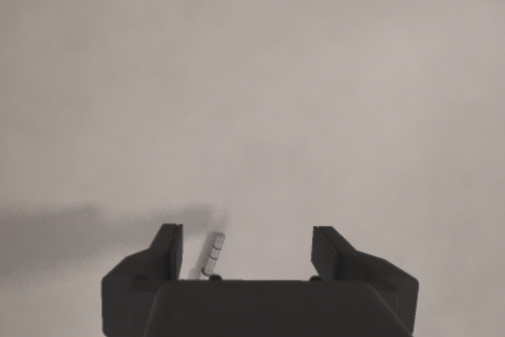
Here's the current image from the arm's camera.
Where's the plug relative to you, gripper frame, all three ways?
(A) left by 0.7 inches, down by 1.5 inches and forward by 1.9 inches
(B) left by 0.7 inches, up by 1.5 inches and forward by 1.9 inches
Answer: (A) left by 0.7 inches, down by 1.5 inches and forward by 1.9 inches
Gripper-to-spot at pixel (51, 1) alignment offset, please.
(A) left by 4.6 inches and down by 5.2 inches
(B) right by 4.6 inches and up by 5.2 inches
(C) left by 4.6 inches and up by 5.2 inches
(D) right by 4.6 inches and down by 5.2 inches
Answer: (C) left by 4.6 inches and up by 5.2 inches
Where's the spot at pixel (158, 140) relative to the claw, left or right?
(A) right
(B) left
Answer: (B) left
